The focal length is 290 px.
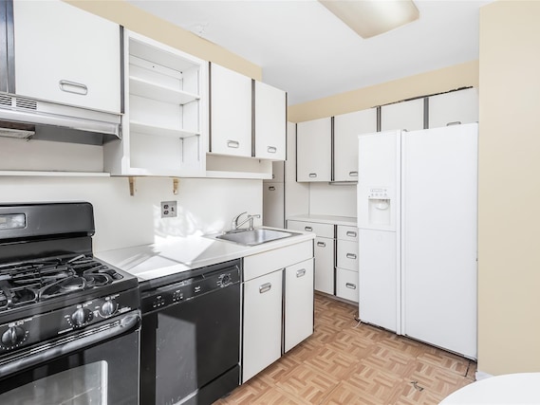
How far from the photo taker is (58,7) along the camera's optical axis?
1273mm

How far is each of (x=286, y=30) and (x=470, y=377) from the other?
282 cm

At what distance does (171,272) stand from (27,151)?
960 mm

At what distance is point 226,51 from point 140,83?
117 cm

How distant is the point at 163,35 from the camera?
82.7 inches

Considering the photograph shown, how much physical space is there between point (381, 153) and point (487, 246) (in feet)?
3.40

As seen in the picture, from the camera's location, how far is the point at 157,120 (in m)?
1.95

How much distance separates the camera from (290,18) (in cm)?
209

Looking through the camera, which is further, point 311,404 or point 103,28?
point 311,404

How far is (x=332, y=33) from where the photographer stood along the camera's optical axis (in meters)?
2.30

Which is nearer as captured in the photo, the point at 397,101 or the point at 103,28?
the point at 103,28

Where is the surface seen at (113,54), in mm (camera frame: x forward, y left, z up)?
(1453, 792, 747)

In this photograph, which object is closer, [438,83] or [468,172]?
[468,172]

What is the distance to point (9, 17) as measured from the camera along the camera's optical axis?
1.15 m

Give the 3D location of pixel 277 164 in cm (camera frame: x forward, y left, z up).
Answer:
(370, -9, 48)

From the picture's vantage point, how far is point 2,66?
1138 millimetres

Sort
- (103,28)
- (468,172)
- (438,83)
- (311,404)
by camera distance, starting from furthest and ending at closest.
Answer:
(438,83) → (468,172) → (311,404) → (103,28)

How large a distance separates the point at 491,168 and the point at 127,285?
222 centimetres

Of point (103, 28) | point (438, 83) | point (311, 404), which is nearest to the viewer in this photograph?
point (103, 28)

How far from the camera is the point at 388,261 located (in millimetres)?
2516

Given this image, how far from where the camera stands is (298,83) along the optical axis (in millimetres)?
3399

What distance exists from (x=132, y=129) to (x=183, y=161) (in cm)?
42

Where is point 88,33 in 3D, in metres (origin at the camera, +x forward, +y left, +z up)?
(1.36, 0.86, 0.80)
